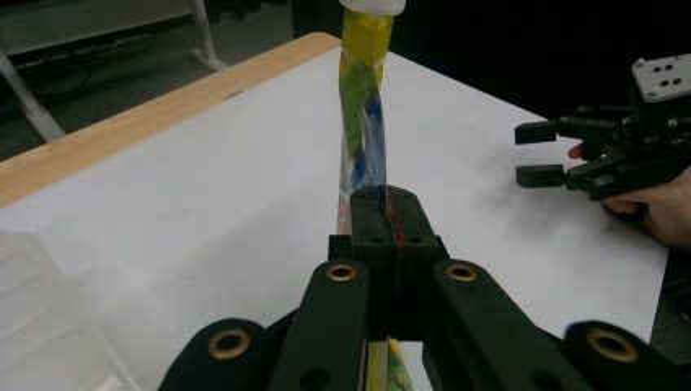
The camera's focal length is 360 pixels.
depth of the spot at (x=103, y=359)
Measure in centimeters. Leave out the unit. 24.3
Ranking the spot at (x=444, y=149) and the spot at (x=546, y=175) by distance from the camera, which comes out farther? spot at (x=444, y=149)
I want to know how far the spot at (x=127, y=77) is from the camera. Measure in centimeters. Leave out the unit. 160.2
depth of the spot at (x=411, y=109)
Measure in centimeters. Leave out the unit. 47.3
